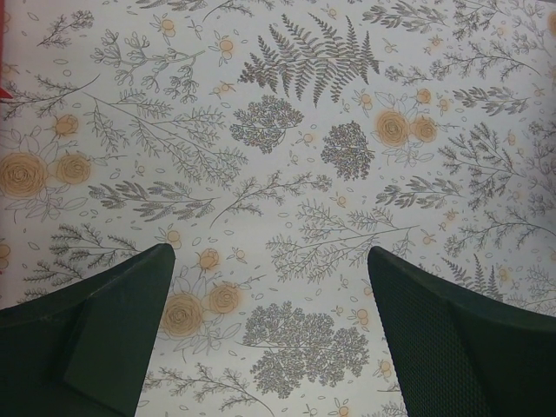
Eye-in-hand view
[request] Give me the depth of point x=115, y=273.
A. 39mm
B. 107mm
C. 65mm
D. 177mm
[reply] B.
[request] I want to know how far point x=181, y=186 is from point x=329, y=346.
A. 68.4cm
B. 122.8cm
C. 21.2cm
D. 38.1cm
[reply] C.
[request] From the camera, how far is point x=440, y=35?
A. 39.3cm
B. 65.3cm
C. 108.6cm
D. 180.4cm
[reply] A.
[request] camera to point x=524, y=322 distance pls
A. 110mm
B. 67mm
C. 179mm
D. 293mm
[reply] B.
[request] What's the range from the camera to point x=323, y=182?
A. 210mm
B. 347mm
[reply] B.
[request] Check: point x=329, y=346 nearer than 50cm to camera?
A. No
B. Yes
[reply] B.
